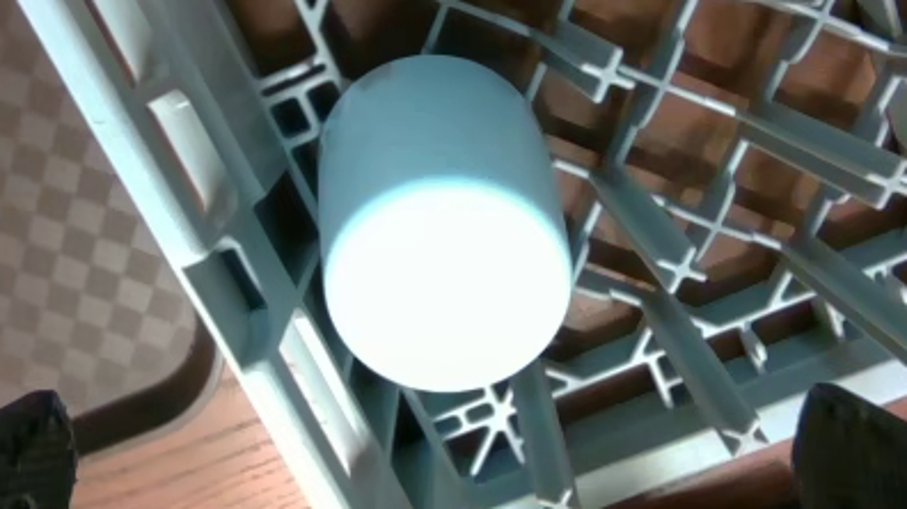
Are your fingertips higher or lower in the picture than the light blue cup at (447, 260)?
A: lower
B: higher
A

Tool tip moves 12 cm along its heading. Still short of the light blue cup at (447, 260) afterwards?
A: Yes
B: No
B

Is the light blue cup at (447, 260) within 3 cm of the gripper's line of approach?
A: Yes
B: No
A

